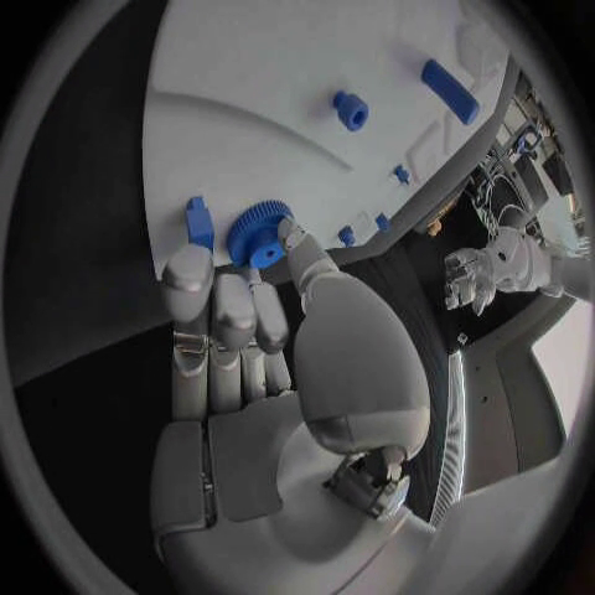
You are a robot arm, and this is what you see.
Q: What distance is the toothed blue gear located at (258,231) from the camera at? [centimeters] Use a full sentence.
A: The distance from the camera to the toothed blue gear located at (258,231) comes out to 11.8 cm.
Q: Find out if the point at (431,383) is farther than 60 cm from the camera
Answer yes or no.
A: yes
Q: How far into the scene is the point at (145,293), counting from the camera? [centimeters] Tell me briefly.
A: The point at (145,293) is at a depth of 12.1 cm.
Q: What depth would a depth sensor at the camera report for the point at (159,311)? [centimeters] Use a full sentence.
A: The distance from the camera to the point at (159,311) is 15.6 cm.
Q: The point at (211,170): more than 3.9 cm from the lens or not? Answer yes or no.
A: yes
